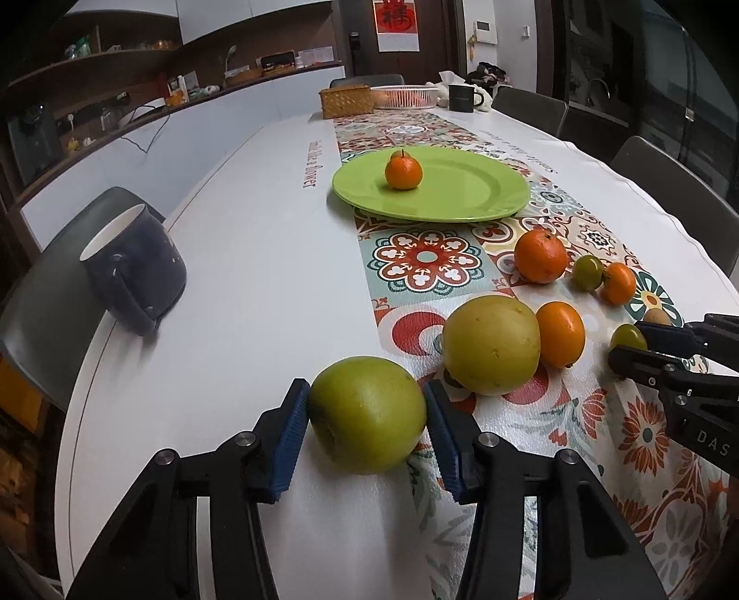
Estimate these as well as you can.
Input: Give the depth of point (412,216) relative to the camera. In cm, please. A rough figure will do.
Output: 22 centimeters.
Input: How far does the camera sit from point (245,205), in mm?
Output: 330 millimeters.
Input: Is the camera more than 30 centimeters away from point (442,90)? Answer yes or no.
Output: Yes.
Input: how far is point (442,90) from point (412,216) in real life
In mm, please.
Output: 908 millimeters.
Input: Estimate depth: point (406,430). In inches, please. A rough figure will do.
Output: 4 inches.
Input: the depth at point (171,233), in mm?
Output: 322 millimeters.
